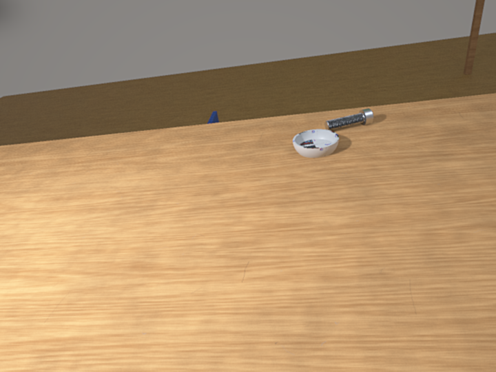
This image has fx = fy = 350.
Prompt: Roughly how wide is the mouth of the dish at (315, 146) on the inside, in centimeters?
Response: approximately 7.4 cm

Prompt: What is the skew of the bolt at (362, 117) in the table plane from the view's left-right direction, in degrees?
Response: approximately 13°

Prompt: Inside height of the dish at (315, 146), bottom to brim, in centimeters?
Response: approximately 1.6 cm

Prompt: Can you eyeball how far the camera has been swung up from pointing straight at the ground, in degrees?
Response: approximately 59°

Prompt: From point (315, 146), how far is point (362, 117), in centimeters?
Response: approximately 12.7 cm

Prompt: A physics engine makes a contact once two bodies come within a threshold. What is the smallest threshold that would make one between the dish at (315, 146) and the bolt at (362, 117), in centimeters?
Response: approximately 2.5 cm

